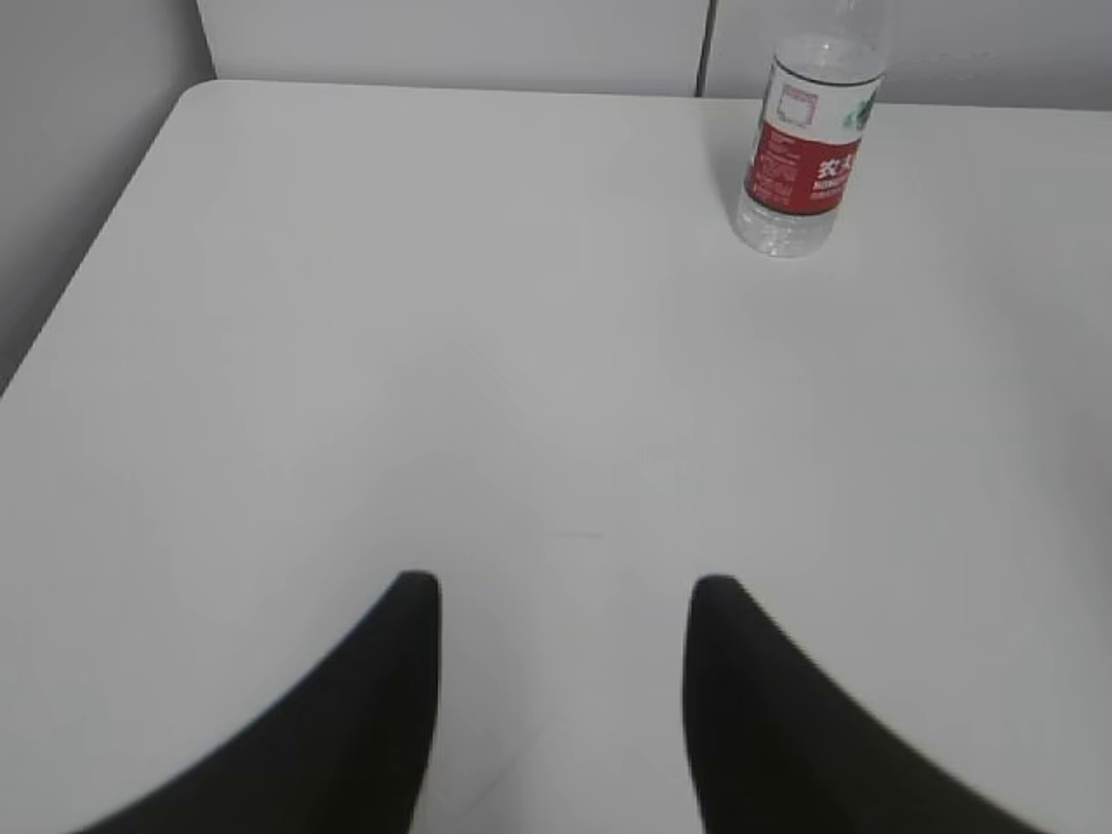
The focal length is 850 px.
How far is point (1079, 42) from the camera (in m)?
0.671
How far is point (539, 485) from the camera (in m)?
0.403
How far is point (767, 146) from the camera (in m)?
0.493
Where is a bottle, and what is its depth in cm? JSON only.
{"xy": [827, 68], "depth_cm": 44.9}
